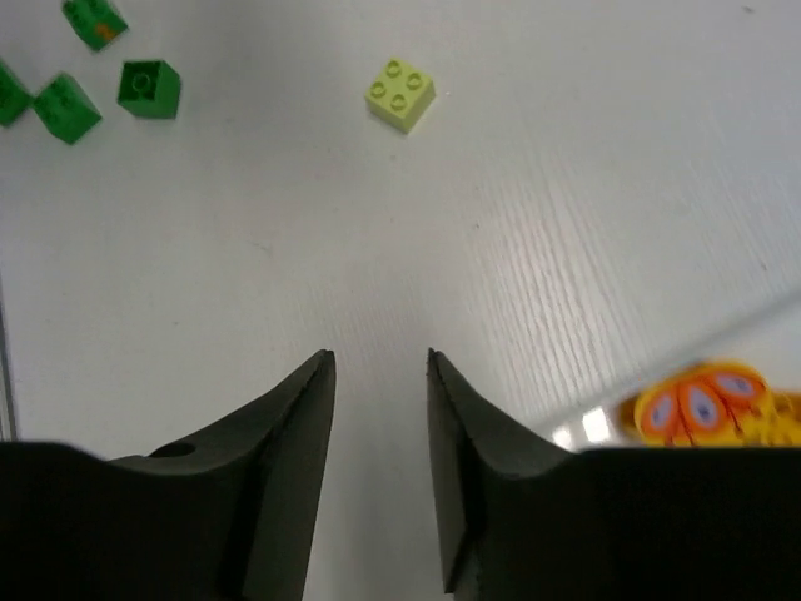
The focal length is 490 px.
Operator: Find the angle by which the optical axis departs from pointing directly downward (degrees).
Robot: 14
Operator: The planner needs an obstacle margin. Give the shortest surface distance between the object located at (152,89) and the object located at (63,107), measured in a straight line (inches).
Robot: 1
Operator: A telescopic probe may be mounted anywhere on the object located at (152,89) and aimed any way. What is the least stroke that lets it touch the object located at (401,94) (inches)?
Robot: 6
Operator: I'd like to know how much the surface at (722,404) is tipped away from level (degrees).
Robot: 1
